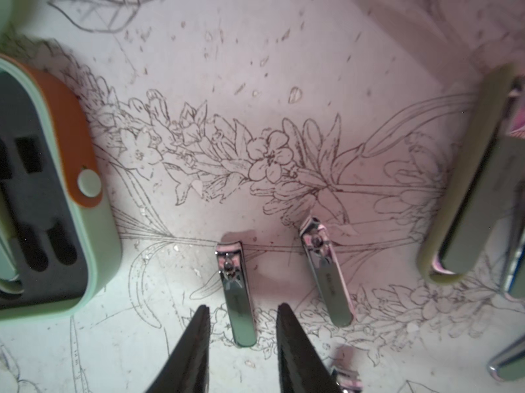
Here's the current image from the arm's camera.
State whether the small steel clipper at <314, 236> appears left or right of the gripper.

right

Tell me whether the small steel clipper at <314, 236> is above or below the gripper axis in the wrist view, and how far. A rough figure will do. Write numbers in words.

three centimetres up

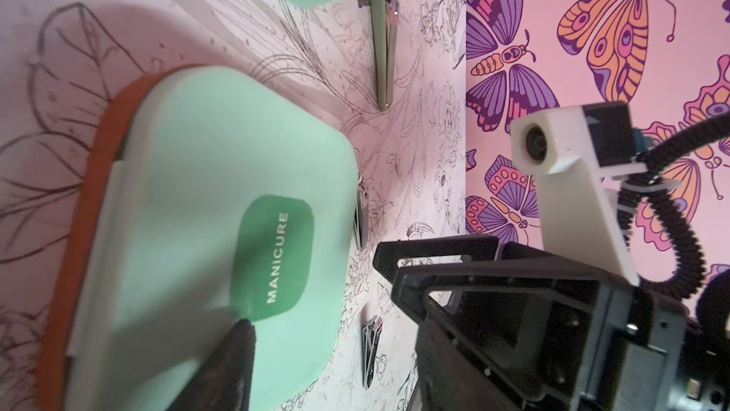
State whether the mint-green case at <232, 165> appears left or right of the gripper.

left

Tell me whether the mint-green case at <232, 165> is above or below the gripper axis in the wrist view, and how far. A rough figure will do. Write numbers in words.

five centimetres up

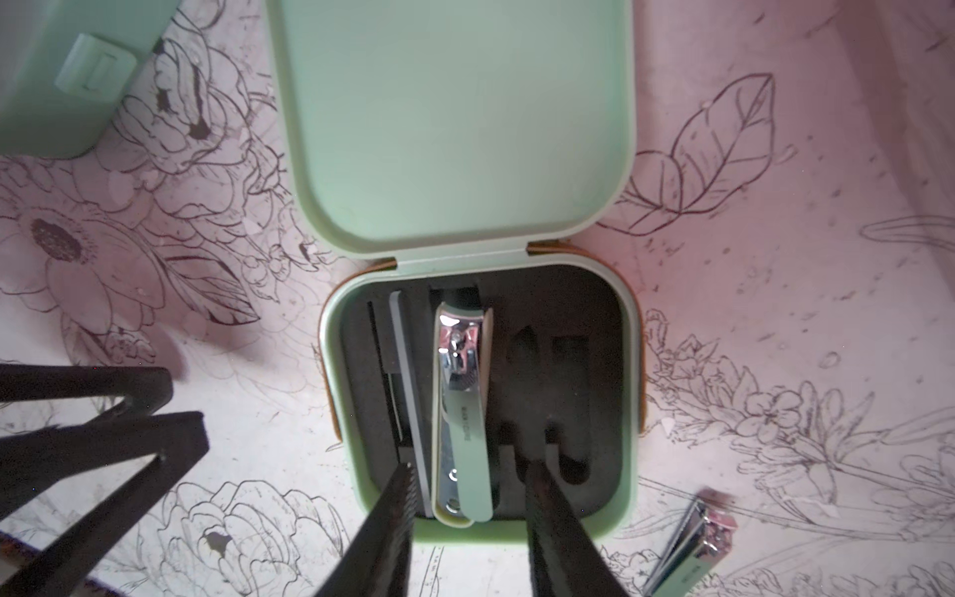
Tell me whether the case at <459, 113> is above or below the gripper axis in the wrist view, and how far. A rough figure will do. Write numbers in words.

nine centimetres up

